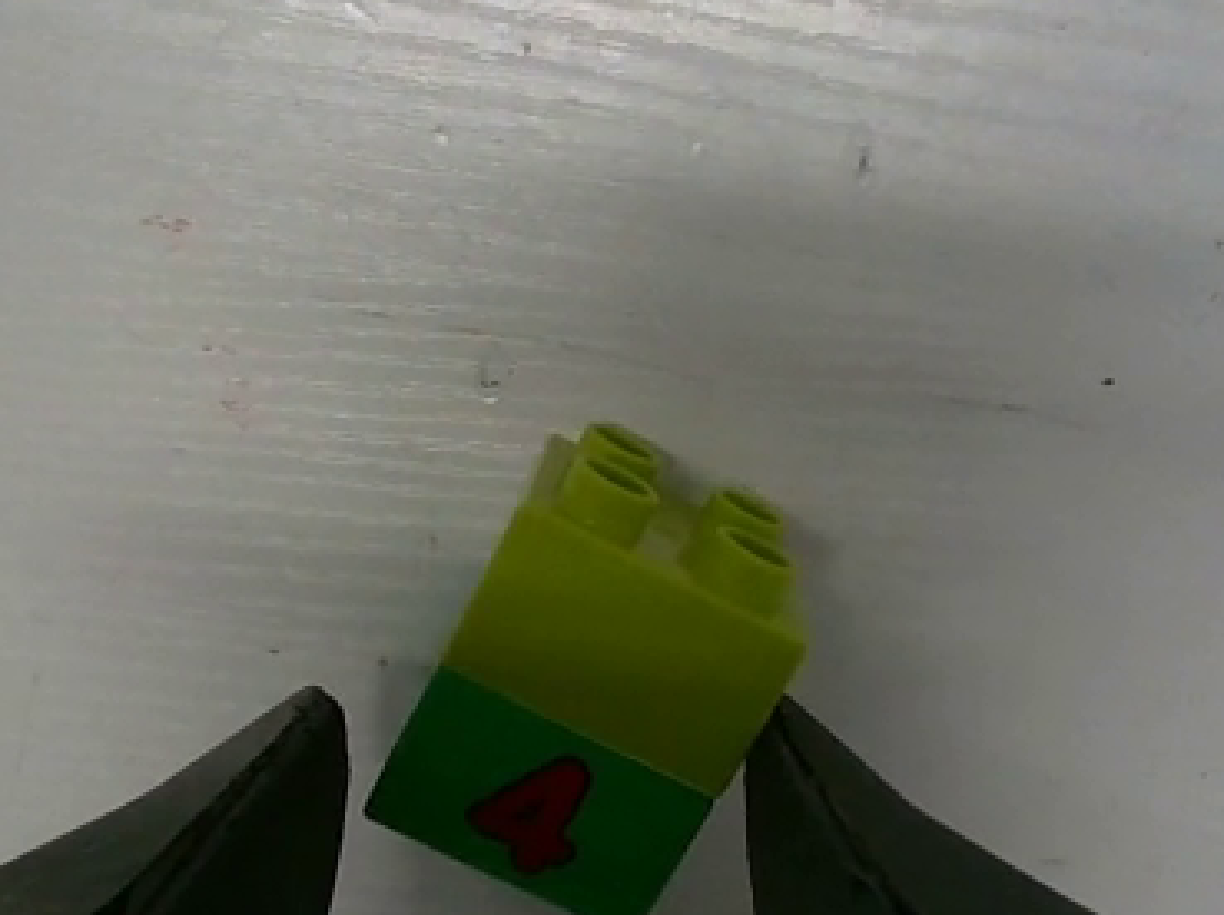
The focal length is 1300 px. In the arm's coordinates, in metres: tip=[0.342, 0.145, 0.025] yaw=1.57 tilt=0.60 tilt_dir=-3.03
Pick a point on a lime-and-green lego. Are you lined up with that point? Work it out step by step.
Lime-and-green lego: at (621, 658)
Going straight down, the gripper lands at: (543, 724)
Gap right in the picture ≈ 0.010 m
Gap up in the picture ≈ 0.017 m
Picture right, in the arm's axes = (cos(yaw), sin(yaw)) = (cos(1.57), sin(1.57)) = (0.001, 1.000)
Picture up, in the arm's axes = (-sin(yaw), cos(yaw)) = (-1.000, 0.001)
Move = gap right × picture right + gap up × picture up = 0.010 × (0.001, 1.000) + 0.017 × (-1.000, 0.001) = (-0.017, 0.010) m
Goal = tip + move = (0.342, 0.145) + (-0.017, 0.010) = (0.325, 0.155) m
Distance to move = √((-0.017)² + 0.010²) = 0.01972 m
Lined up (within 0.02 m)? 0.01972 < 0.02, so yes
